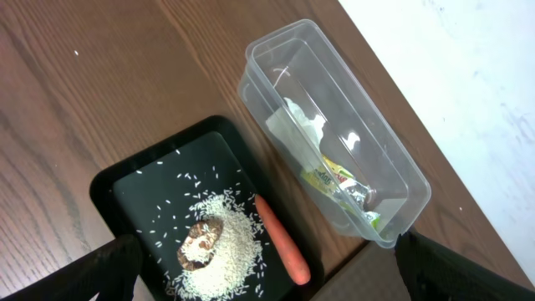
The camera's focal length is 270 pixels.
the black tray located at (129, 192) L/R of the jaws = Left
fingertip plane to the carrot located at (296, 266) = 0.190 m
the carrot sideways distance from gripper = Right: 0.037 m
the black tray offset from the jaw tips along pointing direction = 0.211 m
